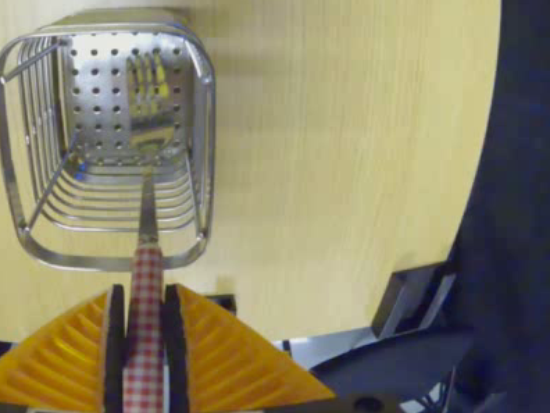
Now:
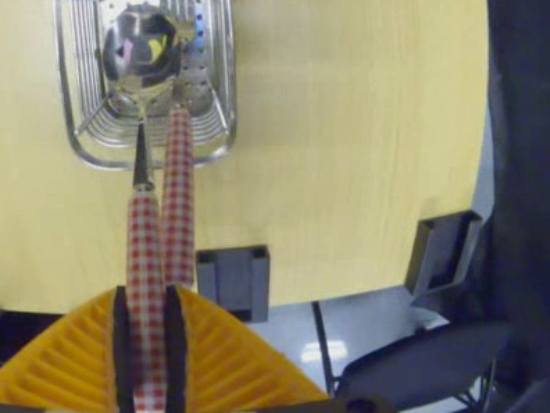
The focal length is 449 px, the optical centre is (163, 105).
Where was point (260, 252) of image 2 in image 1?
[227, 301]
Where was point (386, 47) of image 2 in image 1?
[383, 94]
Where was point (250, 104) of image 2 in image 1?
[229, 152]
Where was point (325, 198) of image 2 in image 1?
[298, 247]
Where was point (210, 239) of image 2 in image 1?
[174, 284]
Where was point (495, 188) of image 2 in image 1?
[469, 202]
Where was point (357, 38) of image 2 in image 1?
[352, 83]
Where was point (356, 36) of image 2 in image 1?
[351, 82]
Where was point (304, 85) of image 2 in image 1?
[288, 134]
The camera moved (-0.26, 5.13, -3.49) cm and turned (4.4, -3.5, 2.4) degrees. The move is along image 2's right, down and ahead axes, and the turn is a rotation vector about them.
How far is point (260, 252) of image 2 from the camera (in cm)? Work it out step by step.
Same point in image 1: (227, 301)
Lens distortion: too large to triangulate
Depth ≈ 30.6 cm
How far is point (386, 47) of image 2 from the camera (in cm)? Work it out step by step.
Same point in image 1: (383, 94)
Lens distortion: too large to triangulate
Depth ≈ 28.1 cm
